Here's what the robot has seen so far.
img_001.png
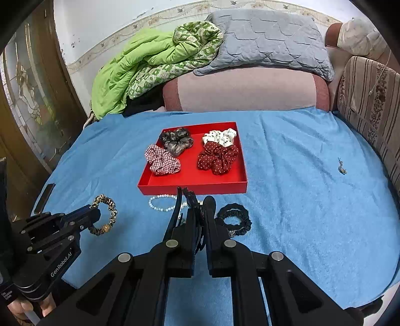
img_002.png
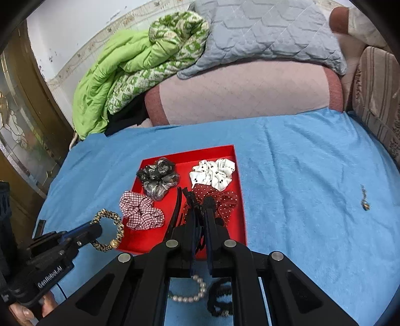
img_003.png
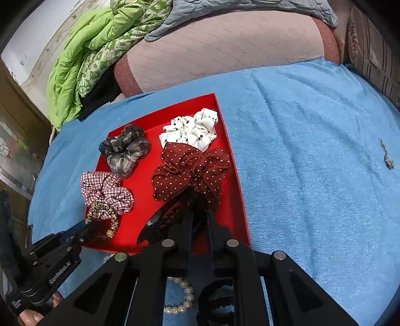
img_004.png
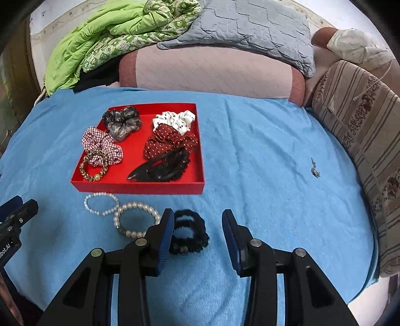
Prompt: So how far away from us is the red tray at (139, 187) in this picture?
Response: 223 millimeters

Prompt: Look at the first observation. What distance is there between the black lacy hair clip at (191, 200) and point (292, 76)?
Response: 689 millimeters

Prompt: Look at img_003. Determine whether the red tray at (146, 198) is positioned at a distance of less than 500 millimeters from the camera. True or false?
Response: true

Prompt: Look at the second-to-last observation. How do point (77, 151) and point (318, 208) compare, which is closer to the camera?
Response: point (318, 208)

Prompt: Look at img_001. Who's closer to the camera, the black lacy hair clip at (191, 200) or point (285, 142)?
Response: the black lacy hair clip at (191, 200)

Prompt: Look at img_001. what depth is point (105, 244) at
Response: 260 millimeters

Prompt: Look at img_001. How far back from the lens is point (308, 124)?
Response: 429 millimeters

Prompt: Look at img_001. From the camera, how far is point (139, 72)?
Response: 634 millimeters

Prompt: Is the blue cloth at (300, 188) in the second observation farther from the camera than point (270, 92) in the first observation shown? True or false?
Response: false

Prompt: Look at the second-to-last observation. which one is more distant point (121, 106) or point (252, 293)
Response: point (121, 106)

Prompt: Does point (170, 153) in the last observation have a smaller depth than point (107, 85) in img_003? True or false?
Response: true

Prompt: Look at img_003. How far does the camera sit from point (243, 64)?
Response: 348 millimeters

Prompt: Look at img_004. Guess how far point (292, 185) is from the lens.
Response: 271 millimeters

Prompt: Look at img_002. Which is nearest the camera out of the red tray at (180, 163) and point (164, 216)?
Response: point (164, 216)

